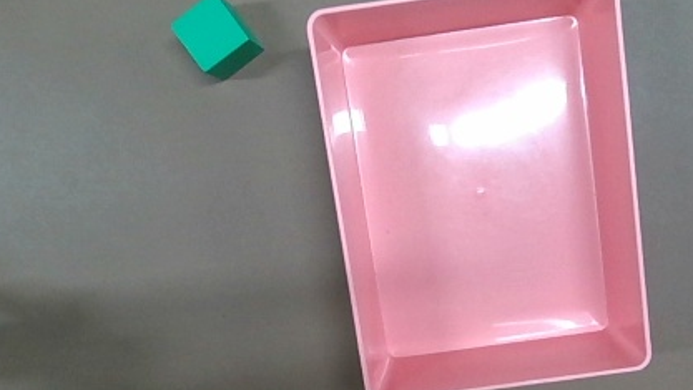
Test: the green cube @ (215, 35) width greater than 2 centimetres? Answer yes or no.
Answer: Yes
